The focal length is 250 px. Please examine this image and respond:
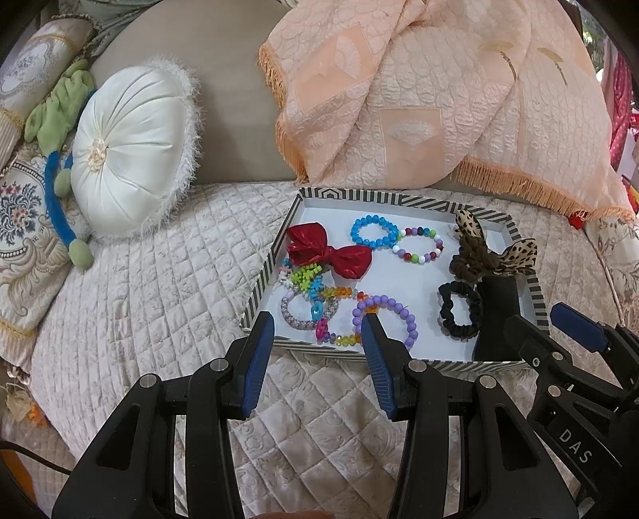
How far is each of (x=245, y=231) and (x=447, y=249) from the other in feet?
0.955

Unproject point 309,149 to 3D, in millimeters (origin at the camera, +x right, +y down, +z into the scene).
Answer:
(-12, -190, 385)

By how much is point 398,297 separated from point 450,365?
0.098 meters

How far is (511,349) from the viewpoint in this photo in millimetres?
172

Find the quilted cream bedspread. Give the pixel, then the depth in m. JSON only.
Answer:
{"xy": [160, 280], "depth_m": 0.314}

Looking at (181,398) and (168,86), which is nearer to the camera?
(181,398)

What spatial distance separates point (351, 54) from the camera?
264 millimetres

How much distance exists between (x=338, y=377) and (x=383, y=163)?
0.321 metres

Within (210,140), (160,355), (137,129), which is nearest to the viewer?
(160,355)

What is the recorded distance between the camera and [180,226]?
39.0cm

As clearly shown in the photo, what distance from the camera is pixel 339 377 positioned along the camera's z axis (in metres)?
0.215

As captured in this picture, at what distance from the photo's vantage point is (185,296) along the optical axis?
11.57 inches

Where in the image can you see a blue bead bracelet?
(374, 232)

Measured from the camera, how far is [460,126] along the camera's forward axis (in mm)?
281

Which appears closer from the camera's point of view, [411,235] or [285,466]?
[285,466]

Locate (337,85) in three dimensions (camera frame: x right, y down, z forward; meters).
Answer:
(0.030, -0.256, 0.291)

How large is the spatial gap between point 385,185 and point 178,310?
363 millimetres

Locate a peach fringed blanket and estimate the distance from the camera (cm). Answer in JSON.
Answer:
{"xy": [419, 100], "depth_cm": 29.0}

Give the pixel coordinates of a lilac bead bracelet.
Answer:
(389, 319)

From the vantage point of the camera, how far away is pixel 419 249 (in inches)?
11.81

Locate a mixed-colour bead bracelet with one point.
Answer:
(421, 248)

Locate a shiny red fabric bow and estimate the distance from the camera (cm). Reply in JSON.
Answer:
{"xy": [330, 250], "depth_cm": 28.6}

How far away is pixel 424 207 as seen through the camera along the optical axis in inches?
12.72
